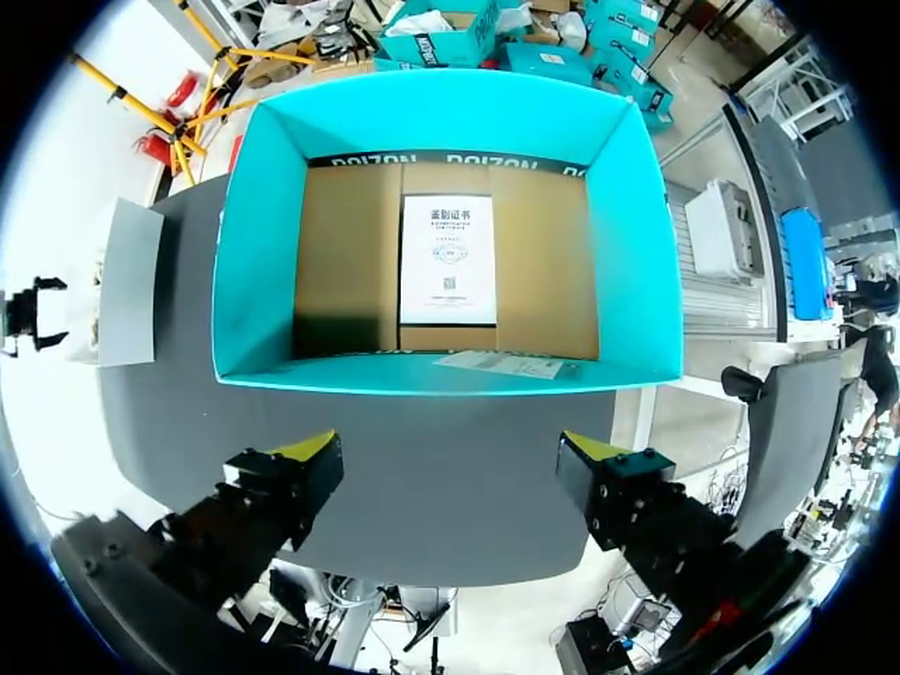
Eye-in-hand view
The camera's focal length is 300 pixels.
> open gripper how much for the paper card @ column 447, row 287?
I'd say 11.1 centimeters.
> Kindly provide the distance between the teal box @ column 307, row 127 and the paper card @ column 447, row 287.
Roughly 26.3 centimeters.
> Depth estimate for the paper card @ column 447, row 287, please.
Its depth is about 34.6 centimeters.
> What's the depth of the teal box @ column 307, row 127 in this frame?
Approximately 24.6 centimeters.
